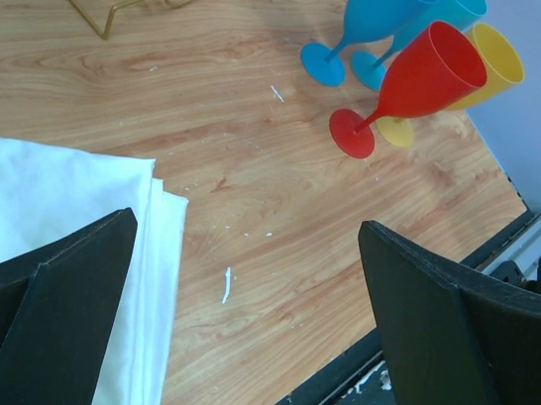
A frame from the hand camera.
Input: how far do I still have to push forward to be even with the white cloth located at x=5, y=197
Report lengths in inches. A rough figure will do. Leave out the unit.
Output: 4
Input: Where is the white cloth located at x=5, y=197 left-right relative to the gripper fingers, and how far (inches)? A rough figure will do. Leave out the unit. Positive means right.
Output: -7
